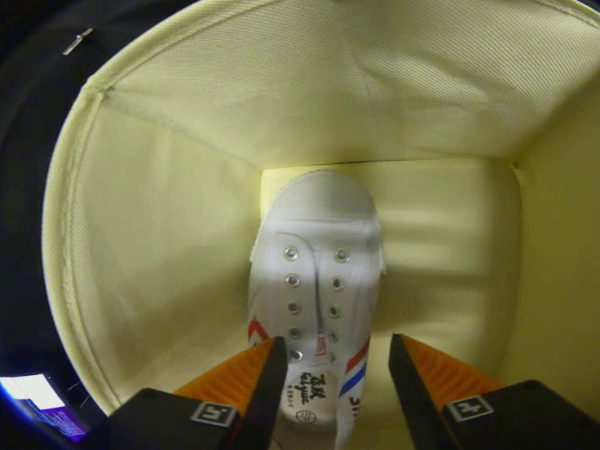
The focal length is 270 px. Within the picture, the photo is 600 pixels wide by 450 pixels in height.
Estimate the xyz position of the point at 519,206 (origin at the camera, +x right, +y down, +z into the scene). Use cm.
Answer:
(14.7, -1.7, 13.7)

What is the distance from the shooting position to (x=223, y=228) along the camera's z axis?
173 mm

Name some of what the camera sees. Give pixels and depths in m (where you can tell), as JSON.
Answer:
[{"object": "open pale-yellow fabric storage box", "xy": [380, 72], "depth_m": 0.077}, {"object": "small lit screen", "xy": [33, 392]}, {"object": "box floor", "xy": [452, 243], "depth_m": 0.160}]

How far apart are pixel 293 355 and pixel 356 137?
6.21 inches

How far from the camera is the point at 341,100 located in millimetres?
101

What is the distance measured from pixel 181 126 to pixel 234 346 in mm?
165

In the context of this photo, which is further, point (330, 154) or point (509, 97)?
point (330, 154)

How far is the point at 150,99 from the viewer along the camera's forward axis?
3.55 inches

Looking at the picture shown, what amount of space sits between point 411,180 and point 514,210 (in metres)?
0.079

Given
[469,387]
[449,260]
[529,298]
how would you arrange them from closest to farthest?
[469,387]
[529,298]
[449,260]

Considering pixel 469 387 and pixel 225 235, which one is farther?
pixel 225 235

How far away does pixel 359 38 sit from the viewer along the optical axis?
0.196ft

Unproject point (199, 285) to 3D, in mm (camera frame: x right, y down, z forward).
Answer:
(-60, 40, 146)

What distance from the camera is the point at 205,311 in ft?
0.490

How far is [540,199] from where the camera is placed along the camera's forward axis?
107 millimetres

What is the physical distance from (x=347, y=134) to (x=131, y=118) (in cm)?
11.1

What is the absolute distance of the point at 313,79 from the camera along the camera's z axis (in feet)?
0.282

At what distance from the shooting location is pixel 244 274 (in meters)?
0.192
